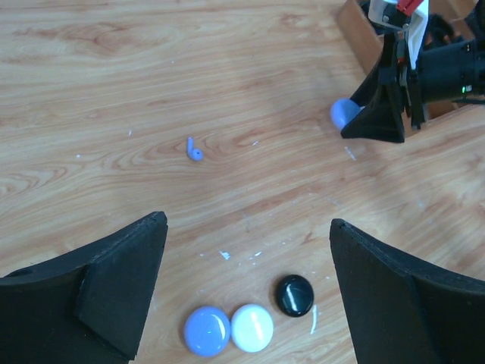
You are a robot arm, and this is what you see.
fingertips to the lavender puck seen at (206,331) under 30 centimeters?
yes
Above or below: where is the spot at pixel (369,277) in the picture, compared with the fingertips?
below
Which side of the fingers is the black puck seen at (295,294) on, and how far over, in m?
0.06 meters to the right
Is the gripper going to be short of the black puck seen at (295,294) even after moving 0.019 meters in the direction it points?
yes
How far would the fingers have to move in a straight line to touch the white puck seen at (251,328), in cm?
roughly 22 centimeters
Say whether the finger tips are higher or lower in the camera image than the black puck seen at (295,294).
higher
